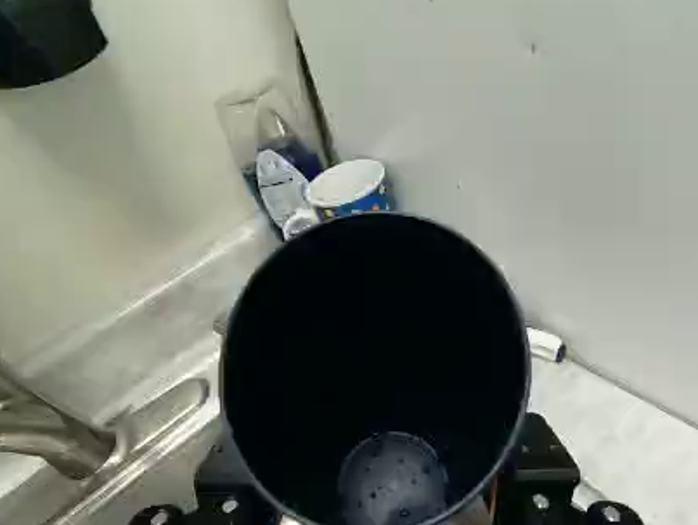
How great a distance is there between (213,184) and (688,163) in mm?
466

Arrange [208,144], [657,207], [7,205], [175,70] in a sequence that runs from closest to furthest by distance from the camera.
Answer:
[657,207]
[7,205]
[175,70]
[208,144]

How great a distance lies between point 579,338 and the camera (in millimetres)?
347

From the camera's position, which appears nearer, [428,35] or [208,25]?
[428,35]

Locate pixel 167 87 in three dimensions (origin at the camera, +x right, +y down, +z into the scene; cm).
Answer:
(-18.5, -17.6, 47.0)

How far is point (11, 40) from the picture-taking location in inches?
12.60

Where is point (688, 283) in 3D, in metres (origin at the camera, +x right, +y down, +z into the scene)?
(0.214, 0.012, 0.244)

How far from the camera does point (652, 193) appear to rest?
239mm

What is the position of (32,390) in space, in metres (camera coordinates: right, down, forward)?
(-0.284, 0.116, 0.380)

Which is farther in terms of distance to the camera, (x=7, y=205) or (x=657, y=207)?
(x=7, y=205)

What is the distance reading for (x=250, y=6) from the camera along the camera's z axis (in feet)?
1.596

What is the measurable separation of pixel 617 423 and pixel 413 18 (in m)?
0.352

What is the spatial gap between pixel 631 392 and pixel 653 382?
1.13 inches

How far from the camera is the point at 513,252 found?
1.198ft

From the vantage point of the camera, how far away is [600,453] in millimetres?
292

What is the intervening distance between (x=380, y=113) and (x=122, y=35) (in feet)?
0.820

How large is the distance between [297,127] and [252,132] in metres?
0.059

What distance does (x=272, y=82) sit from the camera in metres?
0.519

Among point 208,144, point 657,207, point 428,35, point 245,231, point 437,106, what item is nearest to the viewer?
point 657,207

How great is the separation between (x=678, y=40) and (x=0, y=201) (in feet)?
1.740

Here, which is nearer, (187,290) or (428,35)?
(428,35)

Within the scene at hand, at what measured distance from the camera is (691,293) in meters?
0.246

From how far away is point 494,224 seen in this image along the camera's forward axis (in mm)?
368
